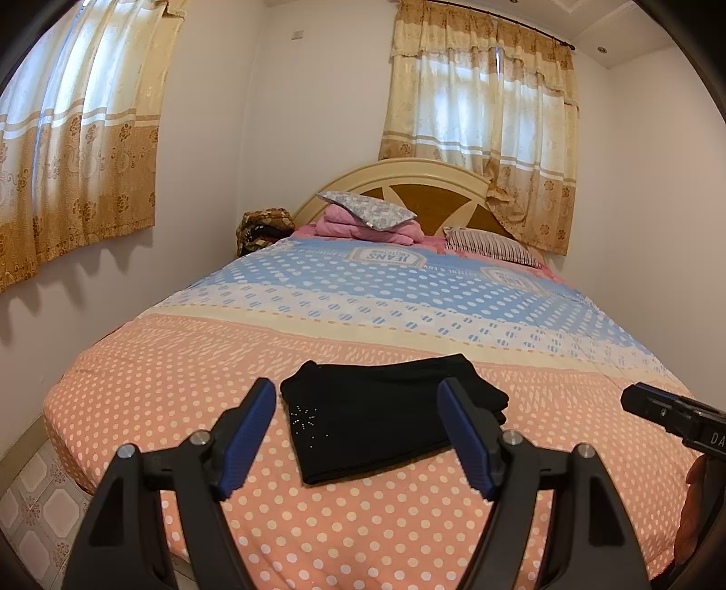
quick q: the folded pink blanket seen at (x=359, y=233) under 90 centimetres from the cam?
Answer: no
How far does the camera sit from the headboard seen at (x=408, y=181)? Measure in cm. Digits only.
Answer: 171.3
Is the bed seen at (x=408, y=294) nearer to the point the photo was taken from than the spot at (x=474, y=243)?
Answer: yes
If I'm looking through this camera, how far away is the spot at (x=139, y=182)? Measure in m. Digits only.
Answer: 0.938
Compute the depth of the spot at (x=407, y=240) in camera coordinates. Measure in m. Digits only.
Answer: 1.441
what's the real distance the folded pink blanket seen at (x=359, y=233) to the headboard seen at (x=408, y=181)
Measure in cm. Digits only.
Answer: 63.9
